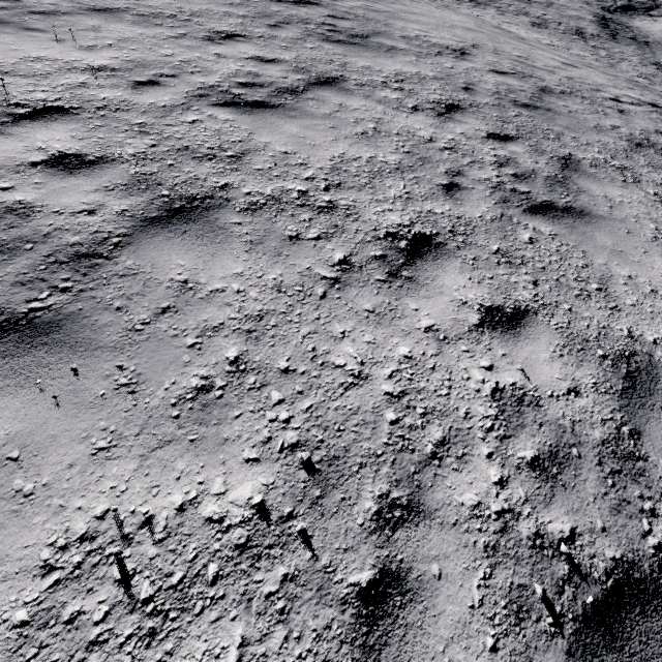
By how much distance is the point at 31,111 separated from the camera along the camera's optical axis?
343cm

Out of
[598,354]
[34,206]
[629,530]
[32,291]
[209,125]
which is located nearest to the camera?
[629,530]

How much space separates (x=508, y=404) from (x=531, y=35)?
57.1 metres

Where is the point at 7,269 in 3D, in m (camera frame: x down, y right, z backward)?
(-0.42, -2.22, -2.27)

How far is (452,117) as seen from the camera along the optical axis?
546cm

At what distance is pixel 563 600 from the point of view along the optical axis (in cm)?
172

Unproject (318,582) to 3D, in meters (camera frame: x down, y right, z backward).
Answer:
(1.20, -0.06, -1.57)

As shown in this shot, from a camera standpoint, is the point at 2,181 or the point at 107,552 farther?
the point at 2,181

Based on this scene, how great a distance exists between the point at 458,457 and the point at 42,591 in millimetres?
2151

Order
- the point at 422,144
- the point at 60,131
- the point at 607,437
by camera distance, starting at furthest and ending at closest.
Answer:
the point at 422,144 > the point at 60,131 > the point at 607,437

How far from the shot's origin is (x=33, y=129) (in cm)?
323

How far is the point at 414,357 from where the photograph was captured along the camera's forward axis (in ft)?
8.06

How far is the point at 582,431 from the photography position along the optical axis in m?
2.36

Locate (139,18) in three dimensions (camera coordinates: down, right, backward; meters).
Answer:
(-5.43, -3.33, -5.75)

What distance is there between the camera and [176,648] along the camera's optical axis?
4.50 feet

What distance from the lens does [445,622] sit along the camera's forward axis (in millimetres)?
1575

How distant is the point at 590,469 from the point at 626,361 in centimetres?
127

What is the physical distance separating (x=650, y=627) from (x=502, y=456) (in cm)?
101

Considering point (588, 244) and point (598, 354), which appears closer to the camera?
point (598, 354)

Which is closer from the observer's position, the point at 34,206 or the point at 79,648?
the point at 79,648

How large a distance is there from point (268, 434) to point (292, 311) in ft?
3.08

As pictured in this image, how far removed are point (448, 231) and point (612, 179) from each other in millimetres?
3972

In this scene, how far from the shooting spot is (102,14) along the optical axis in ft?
18.2
